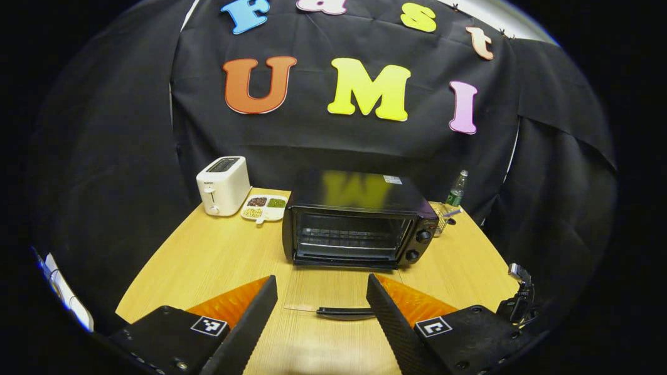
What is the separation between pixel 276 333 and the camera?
0.858 feet

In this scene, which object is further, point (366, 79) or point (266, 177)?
point (266, 177)

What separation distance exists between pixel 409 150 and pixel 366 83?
1.198 ft

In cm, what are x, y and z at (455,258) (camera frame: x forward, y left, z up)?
(46.8, -35.7, -22.7)

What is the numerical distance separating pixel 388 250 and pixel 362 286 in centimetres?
11.5

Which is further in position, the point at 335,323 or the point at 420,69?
the point at 420,69

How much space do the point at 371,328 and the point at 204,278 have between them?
0.380 metres

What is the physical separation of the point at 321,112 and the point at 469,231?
756 millimetres

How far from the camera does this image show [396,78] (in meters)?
0.681

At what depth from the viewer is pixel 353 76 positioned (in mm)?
682

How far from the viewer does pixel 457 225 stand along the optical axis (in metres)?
0.615

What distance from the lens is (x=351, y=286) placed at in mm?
390

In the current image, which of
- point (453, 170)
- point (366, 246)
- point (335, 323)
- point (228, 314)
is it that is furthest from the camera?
point (453, 170)

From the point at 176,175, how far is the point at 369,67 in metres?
0.943

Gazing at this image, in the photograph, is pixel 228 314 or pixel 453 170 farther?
pixel 453 170

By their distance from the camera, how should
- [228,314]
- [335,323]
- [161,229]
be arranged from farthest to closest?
[161,229] → [335,323] → [228,314]

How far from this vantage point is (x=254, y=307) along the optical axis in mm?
87

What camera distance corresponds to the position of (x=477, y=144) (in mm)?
758

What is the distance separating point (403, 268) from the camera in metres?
0.444

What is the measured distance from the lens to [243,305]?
8.8 cm

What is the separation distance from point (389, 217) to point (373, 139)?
512 millimetres

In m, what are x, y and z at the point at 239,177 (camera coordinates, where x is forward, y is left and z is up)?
(0.607, 0.308, 0.041)

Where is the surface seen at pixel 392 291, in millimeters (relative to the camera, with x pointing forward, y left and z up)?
(109, -39, -76)
